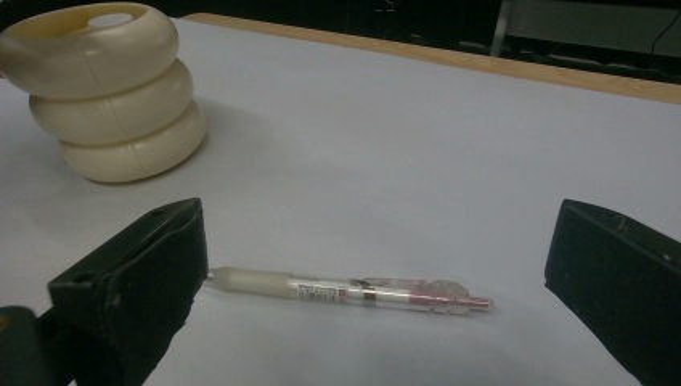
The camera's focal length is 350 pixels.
Pixel (517, 322) is how far from the camera? Use a full sentence.
=> From where the picture was taken, pixel (517, 322) is about 161 mm away.
How much deeper does pixel (127, 147) sit in the image than pixel (254, 311)? Use a full sentence.
=> Measured from the camera, pixel (127, 147) sits behind pixel (254, 311) by 59 mm.
Depth of pixel (362, 341) from the viewer? Use a full sentence.
=> The range from the camera to pixel (362, 341) is 157 mm.
depth of pixel (134, 74)
Use a full sentence.
=> The z-distance from the camera to pixel (134, 74) is 209 mm.
Looking at this photo, what's the depth of pixel (405, 94)? Use a full sentence.
=> The depth of pixel (405, 94) is 333 mm.
Find the depth of pixel (546, 327). Use a full sentence.
=> Along the camera's viewing axis, pixel (546, 327) is 158 mm out.
Compute the norm of the vector from pixel (362, 341) to pixel (254, 311). Use a full sentence.
=> The estimated distance from pixel (254, 311) to pixel (362, 341) is 55 mm.
